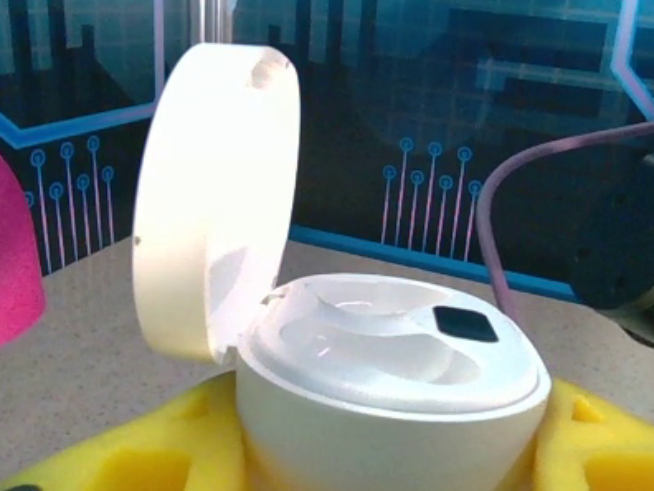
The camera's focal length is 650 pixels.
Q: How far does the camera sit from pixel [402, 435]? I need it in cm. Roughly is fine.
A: 7 cm or so.
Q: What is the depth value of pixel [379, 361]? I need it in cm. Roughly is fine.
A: 8 cm from the camera.
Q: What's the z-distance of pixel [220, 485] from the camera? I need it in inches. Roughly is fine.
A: Depth: 3 in.
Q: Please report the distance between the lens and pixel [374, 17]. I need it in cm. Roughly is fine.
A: Somewhere near 74 cm.
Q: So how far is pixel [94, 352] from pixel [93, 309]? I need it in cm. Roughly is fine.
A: Around 8 cm, point to point.
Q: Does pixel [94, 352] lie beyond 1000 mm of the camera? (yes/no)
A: No
